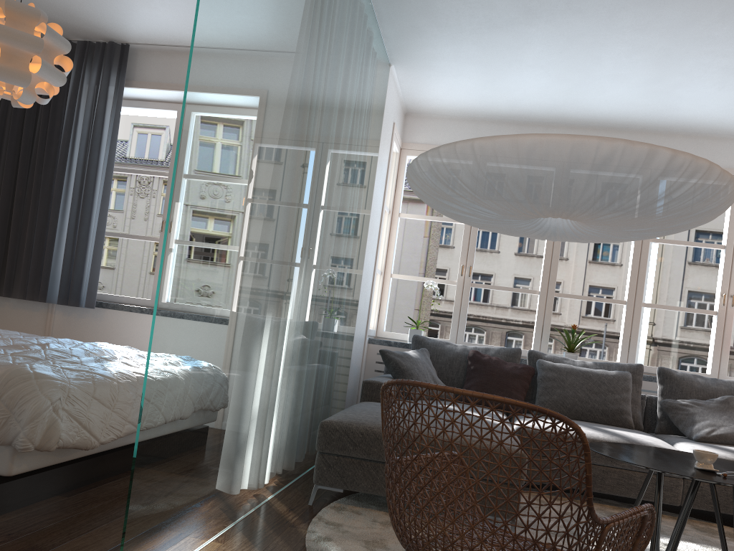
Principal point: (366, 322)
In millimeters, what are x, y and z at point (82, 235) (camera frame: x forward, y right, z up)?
(4760, -2134, 657)

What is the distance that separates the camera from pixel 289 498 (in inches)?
120

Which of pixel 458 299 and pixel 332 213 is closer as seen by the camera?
pixel 332 213

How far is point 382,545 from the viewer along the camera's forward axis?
2.51 metres

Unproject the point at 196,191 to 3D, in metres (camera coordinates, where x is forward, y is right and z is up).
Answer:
(1.87, -0.50, 0.39)

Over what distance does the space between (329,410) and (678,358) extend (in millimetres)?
52242

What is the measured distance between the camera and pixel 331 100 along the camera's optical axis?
10.4 ft

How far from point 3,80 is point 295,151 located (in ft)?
5.67

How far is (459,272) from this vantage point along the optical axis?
17.6 ft

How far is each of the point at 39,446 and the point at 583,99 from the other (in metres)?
4.28

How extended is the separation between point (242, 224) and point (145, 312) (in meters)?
2.88

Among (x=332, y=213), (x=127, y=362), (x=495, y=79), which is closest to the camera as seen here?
(x=127, y=362)

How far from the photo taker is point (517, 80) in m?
4.57

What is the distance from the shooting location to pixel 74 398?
2.42 metres

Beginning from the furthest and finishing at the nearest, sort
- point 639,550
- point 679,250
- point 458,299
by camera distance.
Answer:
point 679,250, point 458,299, point 639,550

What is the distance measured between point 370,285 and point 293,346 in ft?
6.36

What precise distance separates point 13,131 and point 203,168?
3904mm

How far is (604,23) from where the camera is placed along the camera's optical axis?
3.66 metres

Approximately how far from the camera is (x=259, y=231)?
242 cm

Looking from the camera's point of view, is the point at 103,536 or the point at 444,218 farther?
the point at 444,218

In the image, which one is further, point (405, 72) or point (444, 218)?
point (444, 218)

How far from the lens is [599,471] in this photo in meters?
3.68

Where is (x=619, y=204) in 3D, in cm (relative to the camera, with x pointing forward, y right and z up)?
(252, 101, 47)
